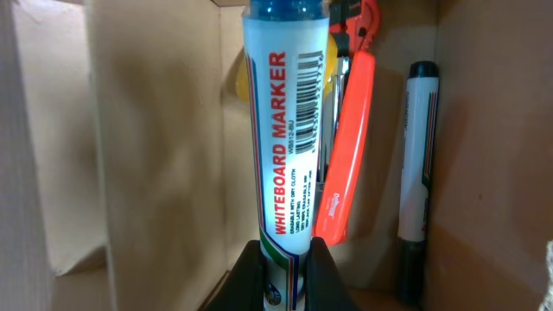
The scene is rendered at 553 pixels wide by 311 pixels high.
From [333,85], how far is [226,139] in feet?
0.268

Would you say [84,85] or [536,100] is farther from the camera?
[84,85]

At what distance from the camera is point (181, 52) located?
0.144 m

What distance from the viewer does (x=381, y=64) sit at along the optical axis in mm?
162

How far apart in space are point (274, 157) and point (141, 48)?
93mm

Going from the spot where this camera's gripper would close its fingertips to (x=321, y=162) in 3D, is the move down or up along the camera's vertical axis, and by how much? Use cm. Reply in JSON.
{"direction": "up", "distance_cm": 3.0}

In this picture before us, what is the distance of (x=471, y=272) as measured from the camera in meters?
0.116

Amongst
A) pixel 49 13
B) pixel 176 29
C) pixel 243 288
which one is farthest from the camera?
pixel 49 13

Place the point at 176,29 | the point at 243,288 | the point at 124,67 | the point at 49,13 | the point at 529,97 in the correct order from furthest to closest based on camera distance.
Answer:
1. the point at 49,13
2. the point at 176,29
3. the point at 124,67
4. the point at 529,97
5. the point at 243,288

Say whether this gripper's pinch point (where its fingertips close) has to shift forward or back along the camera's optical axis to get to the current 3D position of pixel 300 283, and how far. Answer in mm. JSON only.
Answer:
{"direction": "back", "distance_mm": 29}

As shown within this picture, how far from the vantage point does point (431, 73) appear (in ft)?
0.486

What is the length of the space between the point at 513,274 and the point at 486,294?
0.021 m

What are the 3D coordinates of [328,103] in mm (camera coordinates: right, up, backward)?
(26, 28, -146)

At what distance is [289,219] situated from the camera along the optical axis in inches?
2.69

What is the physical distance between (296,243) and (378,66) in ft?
0.422

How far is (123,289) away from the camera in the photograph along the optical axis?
0.118 meters

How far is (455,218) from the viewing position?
13.1 centimetres

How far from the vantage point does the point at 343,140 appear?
5.58 inches

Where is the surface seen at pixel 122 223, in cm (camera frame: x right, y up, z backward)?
(-6.5, -2.8, -11.6)

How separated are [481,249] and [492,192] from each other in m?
0.024

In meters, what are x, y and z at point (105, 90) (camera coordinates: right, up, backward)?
(-0.065, 0.025, -0.105)

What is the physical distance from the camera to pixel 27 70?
0.212 m

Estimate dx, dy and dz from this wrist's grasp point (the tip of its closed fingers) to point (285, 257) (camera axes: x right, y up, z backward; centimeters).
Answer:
(0.3, 0.7, 2.2)

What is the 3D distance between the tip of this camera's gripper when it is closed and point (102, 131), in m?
0.079

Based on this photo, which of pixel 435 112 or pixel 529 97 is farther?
pixel 435 112

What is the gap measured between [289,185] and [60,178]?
0.234m
